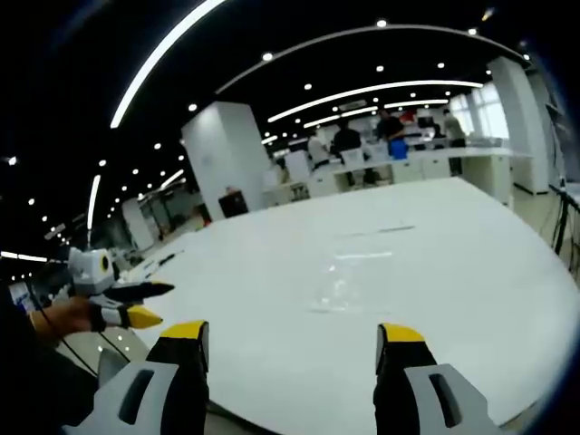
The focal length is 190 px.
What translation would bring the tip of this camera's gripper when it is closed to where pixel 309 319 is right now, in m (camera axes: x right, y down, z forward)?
(0.025, 0.116, 0.214)

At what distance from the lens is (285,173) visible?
2719 millimetres

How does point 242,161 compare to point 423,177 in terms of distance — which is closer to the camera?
point 423,177

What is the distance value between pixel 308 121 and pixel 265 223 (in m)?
4.950

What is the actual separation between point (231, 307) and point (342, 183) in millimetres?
2648

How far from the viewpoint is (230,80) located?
2058 mm

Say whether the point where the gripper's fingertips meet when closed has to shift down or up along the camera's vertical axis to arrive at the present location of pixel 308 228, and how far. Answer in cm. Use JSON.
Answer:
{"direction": "up", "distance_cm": 6.4}

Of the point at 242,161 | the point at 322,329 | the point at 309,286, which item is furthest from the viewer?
the point at 242,161

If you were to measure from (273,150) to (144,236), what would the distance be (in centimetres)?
420.8

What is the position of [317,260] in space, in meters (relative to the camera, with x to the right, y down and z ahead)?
(0.076, 0.085, 0.540)

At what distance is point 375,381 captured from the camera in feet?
0.593

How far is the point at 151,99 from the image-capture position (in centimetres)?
171.1

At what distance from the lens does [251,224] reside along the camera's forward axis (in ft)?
3.803

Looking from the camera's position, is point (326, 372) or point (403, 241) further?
point (403, 241)

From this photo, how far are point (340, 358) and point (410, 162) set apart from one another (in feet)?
7.846

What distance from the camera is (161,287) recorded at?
0.303 meters

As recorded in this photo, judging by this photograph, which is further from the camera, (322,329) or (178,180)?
(178,180)

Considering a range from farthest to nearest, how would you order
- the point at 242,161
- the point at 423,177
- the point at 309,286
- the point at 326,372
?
the point at 242,161 > the point at 423,177 > the point at 309,286 > the point at 326,372

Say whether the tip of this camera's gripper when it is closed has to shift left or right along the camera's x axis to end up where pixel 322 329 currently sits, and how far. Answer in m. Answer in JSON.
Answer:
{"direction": "right", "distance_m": 0.045}

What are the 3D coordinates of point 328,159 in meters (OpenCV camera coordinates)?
(0.802, -1.533, 3.840)

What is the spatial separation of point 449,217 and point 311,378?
632 millimetres

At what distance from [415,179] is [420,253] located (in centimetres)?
208.3

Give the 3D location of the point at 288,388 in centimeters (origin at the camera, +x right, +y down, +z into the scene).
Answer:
(-0.3, 23.1, 21.2)

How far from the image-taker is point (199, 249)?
3.315 feet

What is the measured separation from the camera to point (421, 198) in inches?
28.30

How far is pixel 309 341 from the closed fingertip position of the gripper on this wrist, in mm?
214

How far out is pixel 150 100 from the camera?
5.622ft
